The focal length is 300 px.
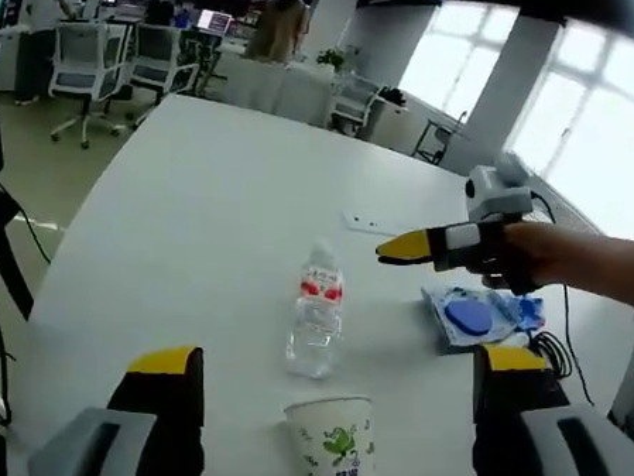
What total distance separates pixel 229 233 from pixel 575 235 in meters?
0.437

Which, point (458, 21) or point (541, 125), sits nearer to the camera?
point (541, 125)

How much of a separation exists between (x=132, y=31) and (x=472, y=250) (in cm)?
376.6

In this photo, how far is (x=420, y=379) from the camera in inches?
12.54

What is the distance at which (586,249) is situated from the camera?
212 millimetres

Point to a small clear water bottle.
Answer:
(315, 317)

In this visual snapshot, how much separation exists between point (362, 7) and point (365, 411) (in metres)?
7.666

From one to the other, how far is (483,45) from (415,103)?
1.353m

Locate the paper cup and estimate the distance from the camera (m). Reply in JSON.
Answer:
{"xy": [333, 444], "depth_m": 0.179}

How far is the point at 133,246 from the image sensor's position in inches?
12.66

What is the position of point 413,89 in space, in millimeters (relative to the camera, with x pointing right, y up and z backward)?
(1449, 2262, -3973)

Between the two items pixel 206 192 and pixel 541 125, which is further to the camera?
pixel 541 125

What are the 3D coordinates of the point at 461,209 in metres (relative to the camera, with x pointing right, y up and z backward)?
(0.474, 0.089, -0.896)

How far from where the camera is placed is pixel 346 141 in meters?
1.009

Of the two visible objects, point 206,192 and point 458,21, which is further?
point 458,21

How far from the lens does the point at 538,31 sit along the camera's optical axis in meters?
1.896

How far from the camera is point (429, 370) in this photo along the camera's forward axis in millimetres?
333

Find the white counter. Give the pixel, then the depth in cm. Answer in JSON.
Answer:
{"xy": [205, 236], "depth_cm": 38.8}

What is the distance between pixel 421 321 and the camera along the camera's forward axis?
407 millimetres

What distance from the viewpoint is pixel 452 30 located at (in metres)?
3.184
